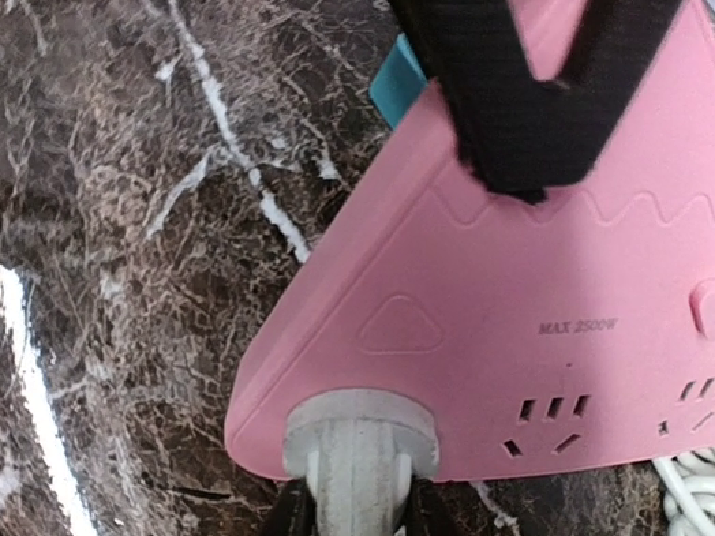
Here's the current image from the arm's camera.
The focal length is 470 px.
Say whether the spot at (86, 404) is located less than 5 cm from the camera that shot this.
no
Distance, the spot at (382, 431) to the spot at (625, 261)?
about 5.3 cm
Where along the depth axis is the spot at (625, 261), counting from the camera?
about 7.0 cm
Tell me if the spot at (688, 461) is farther away than the spot at (122, 232).
yes
depth of the spot at (670, 258)
about 6.9 cm
What's the range from the camera to the spot at (382, 431)?
about 8.3 cm
